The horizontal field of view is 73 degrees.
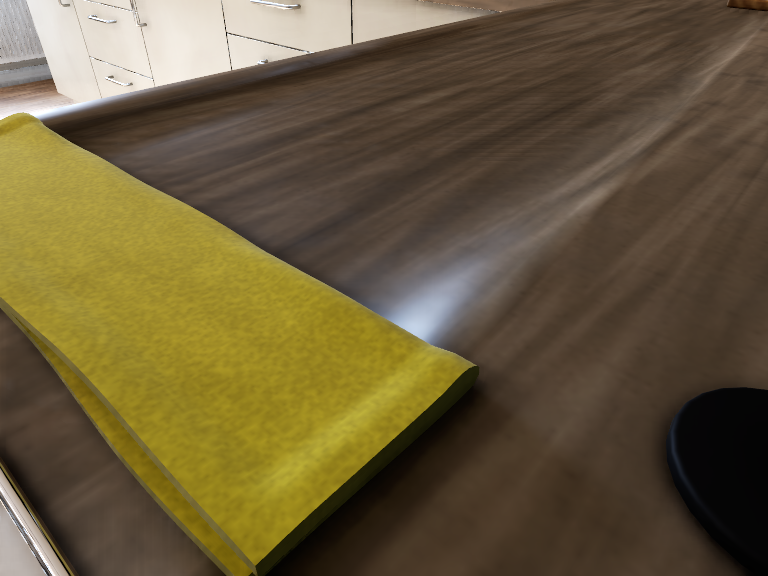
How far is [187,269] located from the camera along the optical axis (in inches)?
8.76

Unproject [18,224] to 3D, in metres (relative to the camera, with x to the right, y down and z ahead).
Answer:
(-0.176, -0.031, 0.251)

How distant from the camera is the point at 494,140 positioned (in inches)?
14.93

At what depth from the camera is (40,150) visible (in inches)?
12.81

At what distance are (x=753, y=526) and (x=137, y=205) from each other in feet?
0.917

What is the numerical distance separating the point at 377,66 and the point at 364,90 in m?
0.090

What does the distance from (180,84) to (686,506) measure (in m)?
0.501

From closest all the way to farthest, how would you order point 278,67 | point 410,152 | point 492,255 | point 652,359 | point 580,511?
point 580,511, point 652,359, point 492,255, point 410,152, point 278,67

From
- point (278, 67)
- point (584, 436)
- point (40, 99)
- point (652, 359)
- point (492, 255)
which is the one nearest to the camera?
point (584, 436)

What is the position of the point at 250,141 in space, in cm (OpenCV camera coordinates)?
(-9.5, -10.4, 37.0)

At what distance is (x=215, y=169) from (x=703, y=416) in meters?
0.289

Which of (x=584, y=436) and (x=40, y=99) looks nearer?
(x=584, y=436)

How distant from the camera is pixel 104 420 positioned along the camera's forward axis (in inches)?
6.34

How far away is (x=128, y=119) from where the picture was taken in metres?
0.404

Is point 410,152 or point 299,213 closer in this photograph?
point 299,213

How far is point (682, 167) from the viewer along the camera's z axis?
1.129 feet

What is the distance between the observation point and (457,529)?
5.56 inches

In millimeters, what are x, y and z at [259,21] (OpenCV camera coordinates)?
(-396, -848, 1661)

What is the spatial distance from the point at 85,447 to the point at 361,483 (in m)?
0.086

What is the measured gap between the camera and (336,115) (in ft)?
1.375

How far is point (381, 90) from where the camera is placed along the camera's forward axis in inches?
18.82

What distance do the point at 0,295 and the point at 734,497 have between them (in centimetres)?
25.6

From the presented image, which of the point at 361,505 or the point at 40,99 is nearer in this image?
the point at 361,505
